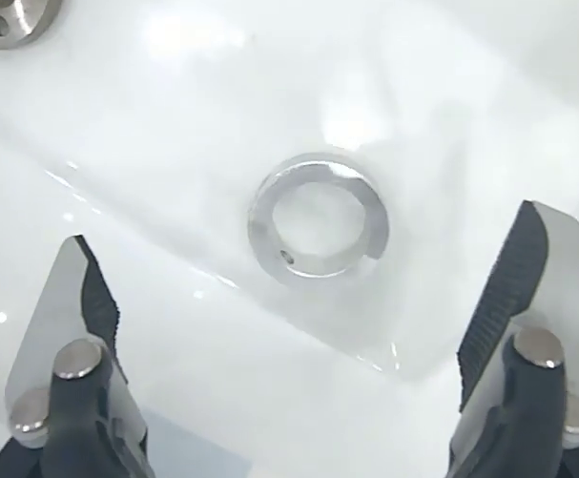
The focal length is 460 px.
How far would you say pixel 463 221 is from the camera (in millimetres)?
176

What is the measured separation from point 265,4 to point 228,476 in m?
0.215

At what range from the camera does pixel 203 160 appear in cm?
17.6

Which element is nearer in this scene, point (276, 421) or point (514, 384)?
point (514, 384)

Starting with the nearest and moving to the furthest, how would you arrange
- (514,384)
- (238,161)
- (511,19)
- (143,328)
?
(514,384) < (511,19) < (238,161) < (143,328)

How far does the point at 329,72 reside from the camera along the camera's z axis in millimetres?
158

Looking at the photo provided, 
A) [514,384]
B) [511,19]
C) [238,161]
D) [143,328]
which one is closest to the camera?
[514,384]

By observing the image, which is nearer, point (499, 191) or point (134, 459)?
point (134, 459)

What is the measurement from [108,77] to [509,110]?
0.475 ft

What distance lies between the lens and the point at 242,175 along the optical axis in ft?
0.583

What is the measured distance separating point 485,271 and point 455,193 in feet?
0.119

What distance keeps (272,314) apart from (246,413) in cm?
5.4

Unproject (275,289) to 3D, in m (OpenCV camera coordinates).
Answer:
(-0.007, 0.023, 0.197)

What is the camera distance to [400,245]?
0.183m

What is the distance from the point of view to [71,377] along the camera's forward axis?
0.086 metres

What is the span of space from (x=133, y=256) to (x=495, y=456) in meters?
0.160

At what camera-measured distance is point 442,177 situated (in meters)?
0.170

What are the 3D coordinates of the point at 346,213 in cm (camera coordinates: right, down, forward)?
(2.1, -0.8, 18.0)

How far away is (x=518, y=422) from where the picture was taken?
0.236 feet

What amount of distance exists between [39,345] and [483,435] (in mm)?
82

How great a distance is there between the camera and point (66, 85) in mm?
169

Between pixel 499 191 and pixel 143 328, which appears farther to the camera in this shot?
pixel 143 328

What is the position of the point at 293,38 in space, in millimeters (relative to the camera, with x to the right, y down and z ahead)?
(0, -67, 154)
